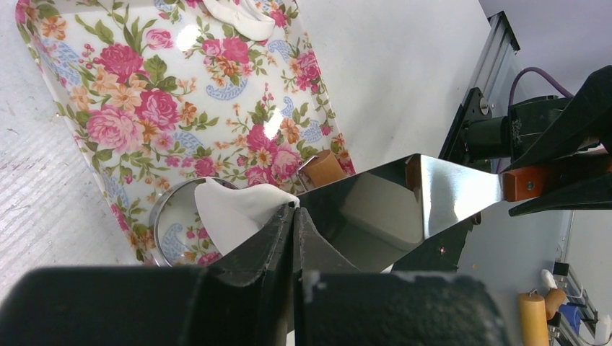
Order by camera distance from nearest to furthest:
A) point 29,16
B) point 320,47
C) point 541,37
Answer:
1. point 29,16
2. point 320,47
3. point 541,37

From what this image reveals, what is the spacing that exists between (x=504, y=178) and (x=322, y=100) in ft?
0.572

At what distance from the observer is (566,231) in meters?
0.781

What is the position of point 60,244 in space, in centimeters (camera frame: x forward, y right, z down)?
(19.7, -15.6, 4.3)

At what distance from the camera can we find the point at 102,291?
3.2 cm

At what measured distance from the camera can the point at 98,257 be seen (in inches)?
8.20

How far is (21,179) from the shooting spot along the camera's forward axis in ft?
0.616

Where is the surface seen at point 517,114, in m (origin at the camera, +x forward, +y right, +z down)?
(0.402, 0.278, -0.081)

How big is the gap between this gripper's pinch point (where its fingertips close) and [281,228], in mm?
39

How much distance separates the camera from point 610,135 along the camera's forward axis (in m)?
0.206

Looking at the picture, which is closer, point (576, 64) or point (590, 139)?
point (590, 139)

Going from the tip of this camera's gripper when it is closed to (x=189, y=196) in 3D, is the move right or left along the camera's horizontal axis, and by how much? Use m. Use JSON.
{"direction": "left", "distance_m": 0.084}

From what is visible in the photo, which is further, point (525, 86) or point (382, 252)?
point (525, 86)

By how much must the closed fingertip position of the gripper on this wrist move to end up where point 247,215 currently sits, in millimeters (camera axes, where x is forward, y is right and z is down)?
(4, -23, 2)

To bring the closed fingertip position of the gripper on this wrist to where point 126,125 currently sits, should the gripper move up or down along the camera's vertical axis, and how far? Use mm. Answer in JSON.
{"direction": "up", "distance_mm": 54}

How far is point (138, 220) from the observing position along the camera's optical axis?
0.222m

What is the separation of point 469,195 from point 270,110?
0.594ft

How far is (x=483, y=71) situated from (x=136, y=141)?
575 millimetres

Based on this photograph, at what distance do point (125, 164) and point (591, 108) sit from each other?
0.997ft

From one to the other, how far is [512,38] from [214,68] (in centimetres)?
64.7

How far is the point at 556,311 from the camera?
62.3cm

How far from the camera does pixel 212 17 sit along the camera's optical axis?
261 millimetres

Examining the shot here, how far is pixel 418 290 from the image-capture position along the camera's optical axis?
0.032 m

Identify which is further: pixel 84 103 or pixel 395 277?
pixel 84 103

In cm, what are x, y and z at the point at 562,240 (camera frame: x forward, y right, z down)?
(75.8, 63.5, 15.6)

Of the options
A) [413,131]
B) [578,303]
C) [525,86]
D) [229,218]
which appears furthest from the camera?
[578,303]
